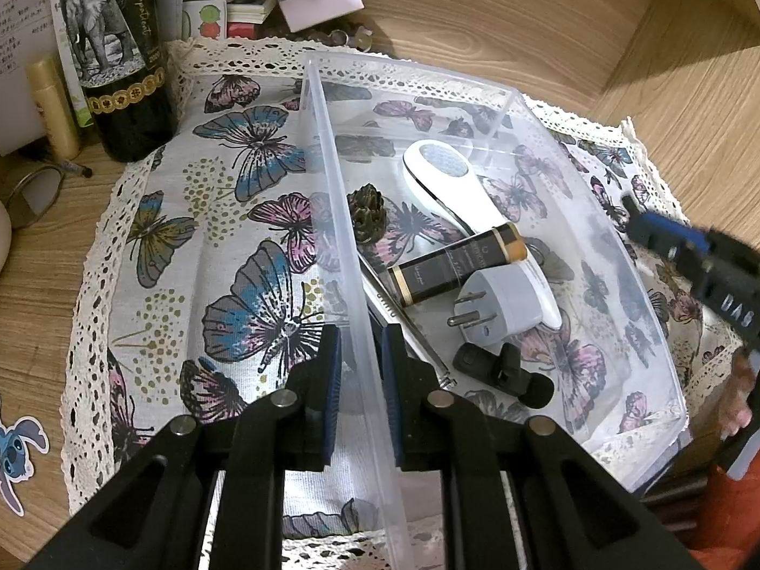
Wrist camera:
- How wide should I open the fingers to get around the black-and-gold tube (cm)?
= 2.1
- Determine whether the black-and-gold tube or the grey plug adapter is closer to the camera.
= grey plug adapter
- distance the grey plug adapter at (498, 308) and the black-and-gold tube at (458, 265)
(in cm)
= 3.4
